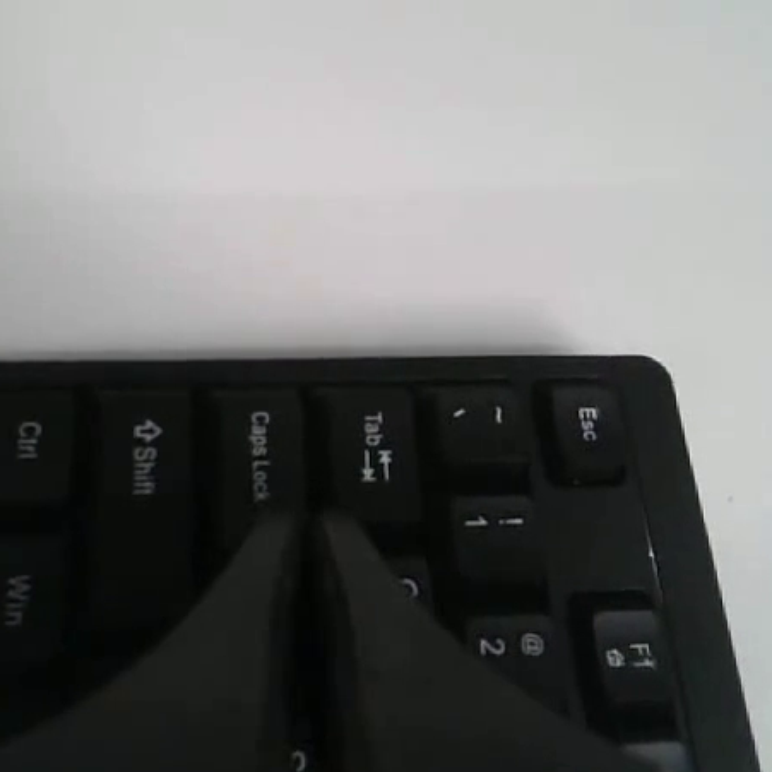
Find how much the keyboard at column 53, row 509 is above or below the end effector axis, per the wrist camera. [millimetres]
7 up
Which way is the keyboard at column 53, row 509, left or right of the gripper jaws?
left
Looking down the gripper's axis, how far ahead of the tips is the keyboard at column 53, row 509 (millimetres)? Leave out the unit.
17
